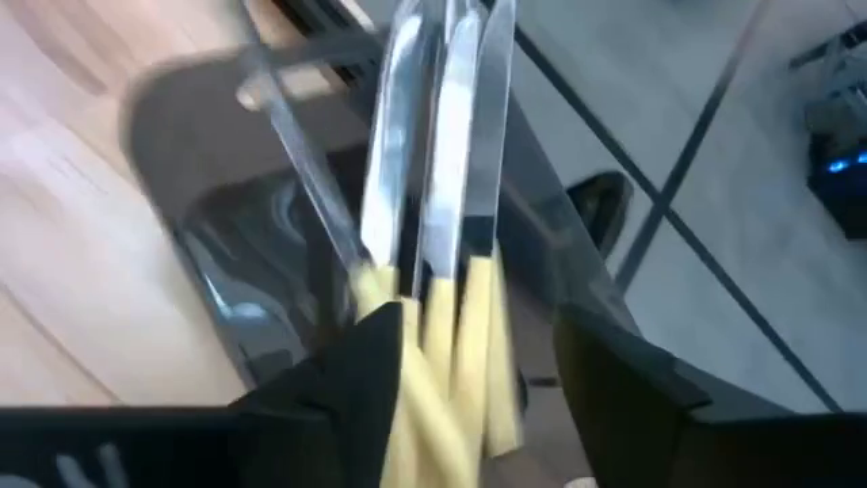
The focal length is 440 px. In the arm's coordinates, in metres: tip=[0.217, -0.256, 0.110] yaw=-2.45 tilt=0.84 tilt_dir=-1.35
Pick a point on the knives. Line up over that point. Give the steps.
Knives: pixel (434, 270)
Where the gripper would land: (353, 363)
Gap right in the image ≈ 0.014 m
Gap up in the image ≈ 0.031 m
Image right, in the arm's axes = (cos(yaw), sin(yaw)) = (cos(-2.45), sin(-2.45)) = (-0.770, -0.638)
Image up, in the arm's axes = (-sin(yaw), cos(yaw)) = (0.638, -0.770)
Move = gap right · image right + gap up · image up = 0.014 · (-0.770, -0.638) + 0.031 · (0.638, -0.770) = (0.009, -0.033) m
Goal = tip + move = (0.217, -0.256) + (0.009, -0.033) = (0.226, -0.289) m
Distance to move = √(0.009² + (-0.033)²) = 0.034 m
Lined up before moving (within 0.02 m)? 0.034 ≥ 0.02, so no
